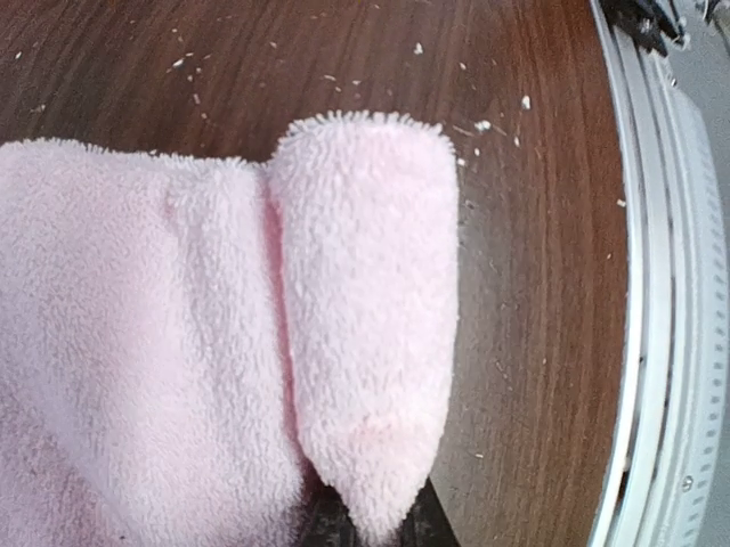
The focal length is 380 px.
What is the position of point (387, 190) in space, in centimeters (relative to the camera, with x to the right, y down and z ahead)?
(0.3, -2.1, 8.2)

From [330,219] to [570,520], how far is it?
0.15m

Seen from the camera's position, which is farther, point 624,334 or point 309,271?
point 624,334

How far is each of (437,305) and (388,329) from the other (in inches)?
0.53

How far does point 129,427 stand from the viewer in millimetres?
77

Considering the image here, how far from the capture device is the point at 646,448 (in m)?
0.15

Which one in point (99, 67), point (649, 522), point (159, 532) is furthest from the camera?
point (649, 522)

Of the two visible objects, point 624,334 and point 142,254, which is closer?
point 142,254

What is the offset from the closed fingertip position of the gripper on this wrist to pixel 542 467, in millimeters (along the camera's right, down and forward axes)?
(63, 17, 32)

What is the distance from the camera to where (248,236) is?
86 millimetres

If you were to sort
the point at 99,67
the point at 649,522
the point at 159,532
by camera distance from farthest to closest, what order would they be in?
the point at 649,522 → the point at 99,67 → the point at 159,532

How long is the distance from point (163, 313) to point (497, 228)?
11.0 centimetres

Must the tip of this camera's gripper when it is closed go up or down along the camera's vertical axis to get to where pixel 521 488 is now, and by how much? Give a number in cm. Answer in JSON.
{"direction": "down", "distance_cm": 2.2}

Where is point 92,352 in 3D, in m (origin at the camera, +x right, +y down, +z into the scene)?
(-0.070, 0.017, 0.076)

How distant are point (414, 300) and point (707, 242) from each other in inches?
9.15

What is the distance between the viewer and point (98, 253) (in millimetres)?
80

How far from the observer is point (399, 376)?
0.08m

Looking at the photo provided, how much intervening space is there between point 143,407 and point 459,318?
0.315 feet

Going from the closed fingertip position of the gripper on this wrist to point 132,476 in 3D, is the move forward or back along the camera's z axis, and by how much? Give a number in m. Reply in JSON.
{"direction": "back", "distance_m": 0.018}

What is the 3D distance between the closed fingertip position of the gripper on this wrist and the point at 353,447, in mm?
26

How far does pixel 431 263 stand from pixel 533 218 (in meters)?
0.07

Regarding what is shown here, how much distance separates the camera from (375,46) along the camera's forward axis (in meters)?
0.13

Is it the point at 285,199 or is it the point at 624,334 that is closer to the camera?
the point at 285,199

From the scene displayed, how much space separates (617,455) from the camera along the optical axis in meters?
0.14

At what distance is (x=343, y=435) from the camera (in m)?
0.08

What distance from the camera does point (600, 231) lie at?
151 millimetres

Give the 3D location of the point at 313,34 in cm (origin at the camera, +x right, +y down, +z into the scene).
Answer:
(-2.3, -9.3, 12.1)
